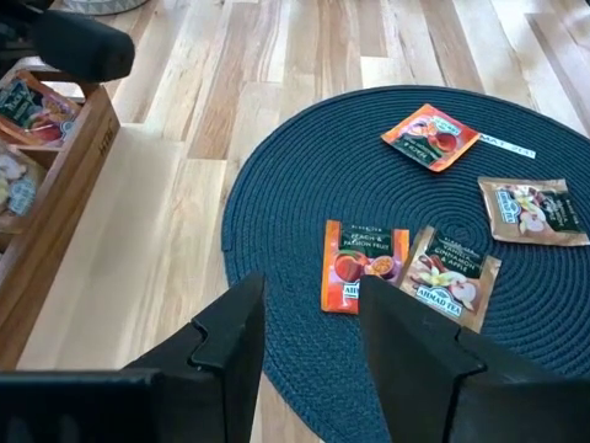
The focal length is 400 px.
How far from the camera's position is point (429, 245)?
1.041ft

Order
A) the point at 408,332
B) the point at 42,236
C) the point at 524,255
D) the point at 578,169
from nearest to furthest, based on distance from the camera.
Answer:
the point at 408,332, the point at 42,236, the point at 524,255, the point at 578,169

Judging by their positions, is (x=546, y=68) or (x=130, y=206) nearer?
(x=130, y=206)

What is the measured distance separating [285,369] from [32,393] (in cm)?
24.5

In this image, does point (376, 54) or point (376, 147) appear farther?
point (376, 54)

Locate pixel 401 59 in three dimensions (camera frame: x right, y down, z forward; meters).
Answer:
(0.123, -0.188, 0.466)

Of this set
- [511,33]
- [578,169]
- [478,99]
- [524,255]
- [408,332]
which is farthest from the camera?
[511,33]

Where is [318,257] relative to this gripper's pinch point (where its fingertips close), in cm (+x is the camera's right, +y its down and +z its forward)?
(1.1, 0.8, 20.3)

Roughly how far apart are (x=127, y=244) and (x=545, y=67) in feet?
1.607

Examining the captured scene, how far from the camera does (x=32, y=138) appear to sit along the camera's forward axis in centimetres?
31.8

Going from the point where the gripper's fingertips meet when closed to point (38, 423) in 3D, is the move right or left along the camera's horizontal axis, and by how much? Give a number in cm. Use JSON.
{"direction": "left", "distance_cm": 3.0}

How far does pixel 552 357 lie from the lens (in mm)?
273

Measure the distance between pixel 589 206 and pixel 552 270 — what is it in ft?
0.276

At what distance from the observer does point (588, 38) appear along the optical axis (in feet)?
1.642

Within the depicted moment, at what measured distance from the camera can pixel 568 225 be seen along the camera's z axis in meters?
0.333

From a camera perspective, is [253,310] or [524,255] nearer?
[253,310]

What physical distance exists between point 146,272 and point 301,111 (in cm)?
22.2

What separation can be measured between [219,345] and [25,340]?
27.3 centimetres

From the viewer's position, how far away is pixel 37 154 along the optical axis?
30.8cm

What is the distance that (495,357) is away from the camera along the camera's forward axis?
0.211 ft

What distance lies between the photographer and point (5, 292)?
0.251 m

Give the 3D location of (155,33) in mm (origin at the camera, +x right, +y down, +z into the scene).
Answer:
(-173, -232, 488)

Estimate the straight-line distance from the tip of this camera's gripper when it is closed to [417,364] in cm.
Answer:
4.1

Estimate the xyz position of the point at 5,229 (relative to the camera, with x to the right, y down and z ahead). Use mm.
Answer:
(-201, 6, 268)

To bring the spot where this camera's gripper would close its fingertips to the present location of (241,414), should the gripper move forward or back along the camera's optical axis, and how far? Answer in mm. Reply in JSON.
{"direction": "back", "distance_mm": 36}

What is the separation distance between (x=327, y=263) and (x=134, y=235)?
158mm

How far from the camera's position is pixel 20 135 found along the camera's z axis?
1.026 ft
